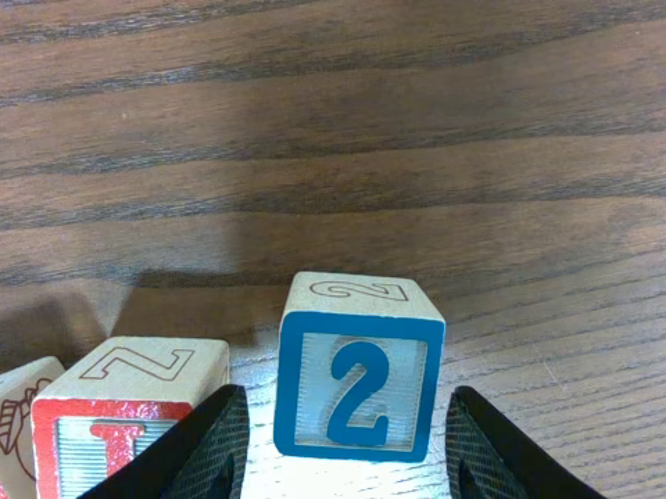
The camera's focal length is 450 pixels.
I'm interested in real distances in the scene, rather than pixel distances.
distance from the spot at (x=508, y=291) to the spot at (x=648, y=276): 3.6 cm
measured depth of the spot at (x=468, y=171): 10.5 cm
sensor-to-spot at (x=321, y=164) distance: 10.4 cm
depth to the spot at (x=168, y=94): 10.1 cm
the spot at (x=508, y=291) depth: 11.0 cm
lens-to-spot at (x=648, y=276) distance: 11.0 cm
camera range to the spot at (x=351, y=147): 10.4 cm
